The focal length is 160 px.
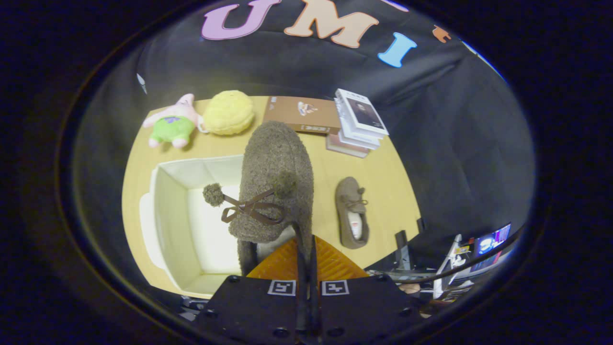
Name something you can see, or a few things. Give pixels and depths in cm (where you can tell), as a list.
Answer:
- open white storage box (173, 211)
- brown flat box (301, 114): 50.4 cm
- yellow knitted ball (229, 112): 37.3 cm
- yellow table (383, 182): 57.6 cm
- screen (488, 245)
- brown fuzzy shoe (276, 182)

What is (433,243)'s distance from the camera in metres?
0.96

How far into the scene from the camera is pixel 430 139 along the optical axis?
837mm

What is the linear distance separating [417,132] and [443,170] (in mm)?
375

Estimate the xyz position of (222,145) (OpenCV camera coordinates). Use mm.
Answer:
(-273, -118, 423)

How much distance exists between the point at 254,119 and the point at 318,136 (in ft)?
0.81

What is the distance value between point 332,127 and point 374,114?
0.25 m

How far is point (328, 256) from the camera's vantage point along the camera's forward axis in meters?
0.10

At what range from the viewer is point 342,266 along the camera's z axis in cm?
8.7

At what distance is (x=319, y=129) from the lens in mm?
514

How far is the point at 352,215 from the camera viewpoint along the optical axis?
396 mm

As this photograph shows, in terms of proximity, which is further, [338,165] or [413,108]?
[413,108]

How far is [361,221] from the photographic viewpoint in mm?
395

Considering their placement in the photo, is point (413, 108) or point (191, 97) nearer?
point (191, 97)

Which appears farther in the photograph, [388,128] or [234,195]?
[388,128]

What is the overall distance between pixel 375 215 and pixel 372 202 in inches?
2.09

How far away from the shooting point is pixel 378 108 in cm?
93.4

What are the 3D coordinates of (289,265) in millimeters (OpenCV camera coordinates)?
(-15, 67, 91)
